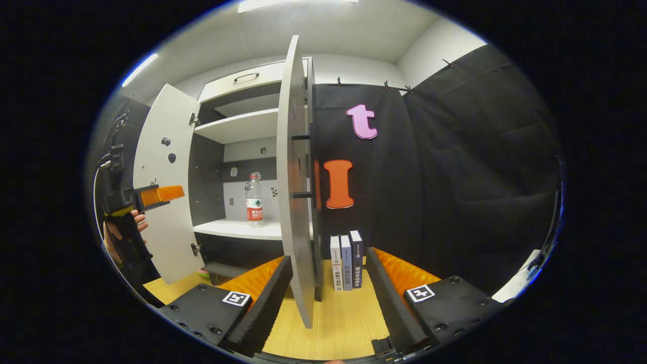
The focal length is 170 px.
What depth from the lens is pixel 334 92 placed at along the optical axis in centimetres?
102.4

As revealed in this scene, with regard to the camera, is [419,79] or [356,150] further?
[419,79]

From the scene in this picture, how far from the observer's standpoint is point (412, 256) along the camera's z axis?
0.96 meters

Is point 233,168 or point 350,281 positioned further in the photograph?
point 233,168

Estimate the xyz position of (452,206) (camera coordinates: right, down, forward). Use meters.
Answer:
(0.769, 0.135, 0.738)

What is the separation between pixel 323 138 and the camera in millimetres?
996

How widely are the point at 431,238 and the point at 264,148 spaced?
122.1cm

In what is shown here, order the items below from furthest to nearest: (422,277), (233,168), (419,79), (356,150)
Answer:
(419,79) → (356,150) → (233,168) → (422,277)

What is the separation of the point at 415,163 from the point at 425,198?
0.917ft

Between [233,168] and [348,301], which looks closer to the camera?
[348,301]

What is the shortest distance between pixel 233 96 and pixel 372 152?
0.88 m

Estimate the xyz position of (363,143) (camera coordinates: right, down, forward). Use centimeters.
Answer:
(25.7, -31.2, 99.8)

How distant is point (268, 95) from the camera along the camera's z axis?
0.60 m

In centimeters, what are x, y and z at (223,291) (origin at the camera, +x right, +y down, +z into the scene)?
(-6.2, 7.4, 6.4)

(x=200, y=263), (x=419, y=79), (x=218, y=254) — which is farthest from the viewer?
(x=419, y=79)

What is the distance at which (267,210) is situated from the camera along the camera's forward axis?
0.80 meters

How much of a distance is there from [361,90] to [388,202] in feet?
3.18

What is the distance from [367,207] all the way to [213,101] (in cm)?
110.1

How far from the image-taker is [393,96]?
1.02 meters

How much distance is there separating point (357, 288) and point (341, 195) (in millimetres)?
609

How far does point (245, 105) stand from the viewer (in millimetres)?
651

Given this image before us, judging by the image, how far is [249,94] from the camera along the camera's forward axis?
1.819ft

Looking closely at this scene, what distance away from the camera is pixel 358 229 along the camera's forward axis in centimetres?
98.2
